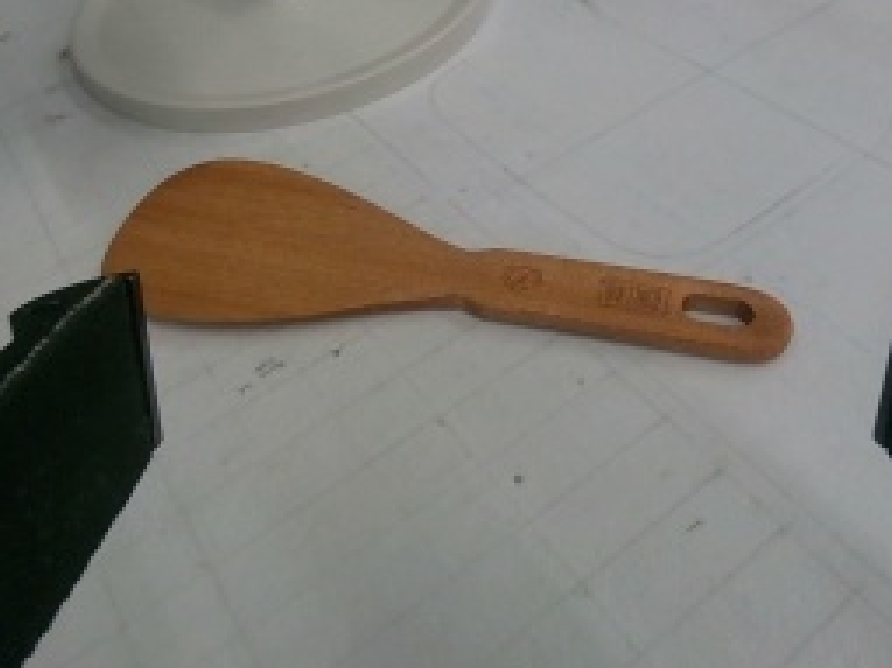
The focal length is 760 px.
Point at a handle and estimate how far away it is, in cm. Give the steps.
Position in the image: (718, 320)
Edges: (469, 278), (790, 332)
Size in pixels = sqrt((790 - 469)^2 + (332 - 278)^2) = 326 px
Real size ≈ 9.3 cm
Depth = focal length * real size / size in pixels = 760 * 9.3 / 326 = 21.7 cm
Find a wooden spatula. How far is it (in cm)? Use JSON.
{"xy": [250, 243], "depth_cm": 26.1}
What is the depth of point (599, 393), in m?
0.213
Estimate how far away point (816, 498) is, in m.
0.186
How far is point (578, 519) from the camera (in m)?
0.189
